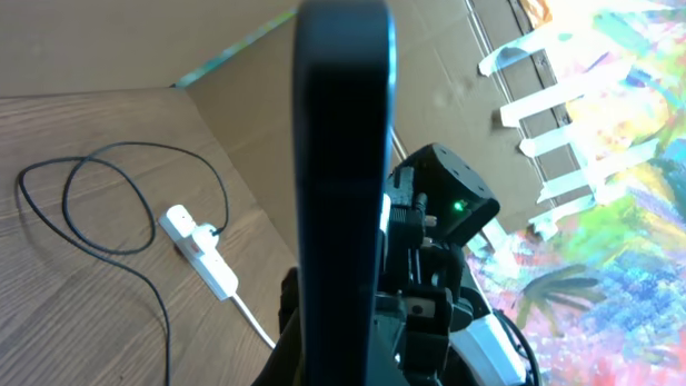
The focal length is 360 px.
What's the distance between the surface at 42,350 and the socket at 200,254 (metres)? Tell me briefly.
Just about 0.280 m.
I need to know which of the socket at 200,254 and the phone at 339,196 is farther from the camera. Tell me briefly.
The socket.
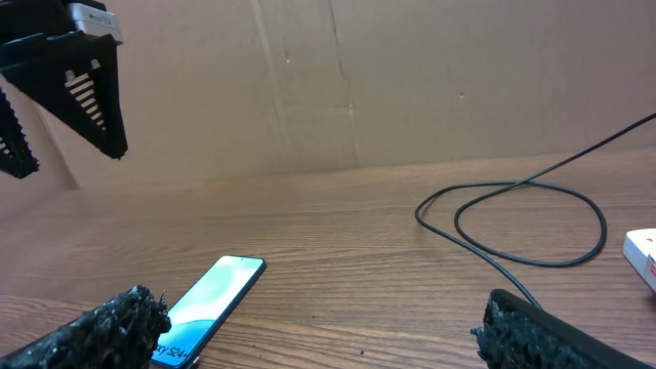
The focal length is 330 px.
What's the distance between the phone at 210,301 and the surface at 40,58 (metres)? Tell me briefly.
Just about 0.285 m.
I need to know which of the phone at 210,301 and the cardboard wall at 338,83 is farther from the camera. Tell me briefly.
The cardboard wall.
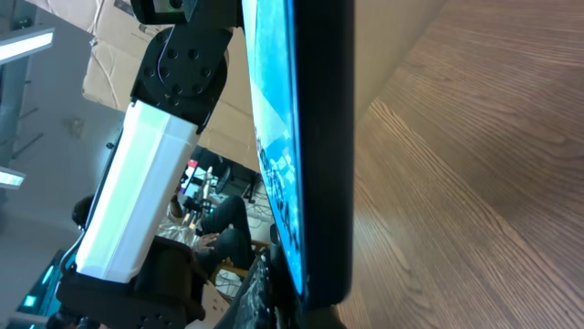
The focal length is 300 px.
What's the distance between the long lamp at 22,45 and the surface at 154,212 (metres)? Tell me briefly.
Just about 4.447 m.
I need to know which of the long lamp at 22,45 and the surface at 323,50 is farther from the camera. Tell me briefly.
The long lamp at 22,45.
